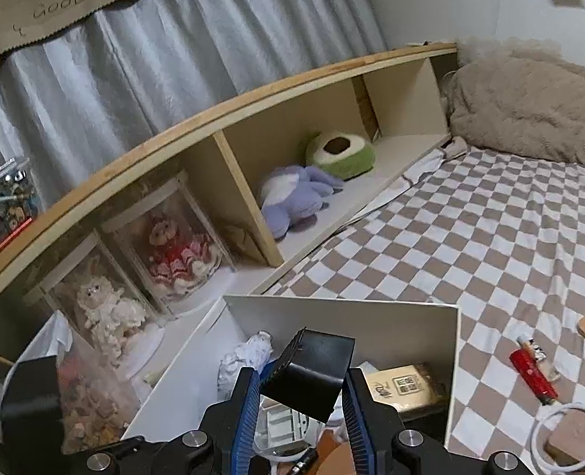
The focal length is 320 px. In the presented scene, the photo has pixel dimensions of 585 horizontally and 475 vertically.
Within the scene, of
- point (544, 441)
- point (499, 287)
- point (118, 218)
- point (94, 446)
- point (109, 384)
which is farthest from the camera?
point (118, 218)

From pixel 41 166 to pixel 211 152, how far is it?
396mm

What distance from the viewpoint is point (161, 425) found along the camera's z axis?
26.5cm

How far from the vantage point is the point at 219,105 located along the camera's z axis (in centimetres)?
43.7

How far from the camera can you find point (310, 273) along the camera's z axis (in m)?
0.539

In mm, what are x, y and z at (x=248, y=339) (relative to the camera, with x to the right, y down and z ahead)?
(-57, 130, 398)

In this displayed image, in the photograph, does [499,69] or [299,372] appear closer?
[299,372]

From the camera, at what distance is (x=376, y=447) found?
6.5 centimetres

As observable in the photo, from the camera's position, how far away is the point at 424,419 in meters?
0.250

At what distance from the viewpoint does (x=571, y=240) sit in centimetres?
40.3

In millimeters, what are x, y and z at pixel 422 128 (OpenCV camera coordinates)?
(394, -355, 919)

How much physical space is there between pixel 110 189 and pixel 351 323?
1.082 ft

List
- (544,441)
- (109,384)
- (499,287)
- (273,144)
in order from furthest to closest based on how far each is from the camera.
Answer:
(273,144), (499,287), (109,384), (544,441)

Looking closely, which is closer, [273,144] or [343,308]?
[343,308]

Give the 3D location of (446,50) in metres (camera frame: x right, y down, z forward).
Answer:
(0.478, -0.632, 0.841)

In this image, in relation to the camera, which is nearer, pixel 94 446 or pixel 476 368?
pixel 94 446

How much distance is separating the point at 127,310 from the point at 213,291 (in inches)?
6.16

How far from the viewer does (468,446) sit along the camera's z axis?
0.751 ft

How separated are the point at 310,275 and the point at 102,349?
0.368 m

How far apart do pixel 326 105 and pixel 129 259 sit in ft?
2.281

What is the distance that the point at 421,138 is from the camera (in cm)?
90.6

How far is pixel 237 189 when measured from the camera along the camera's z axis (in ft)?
1.594

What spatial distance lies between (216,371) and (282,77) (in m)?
0.797
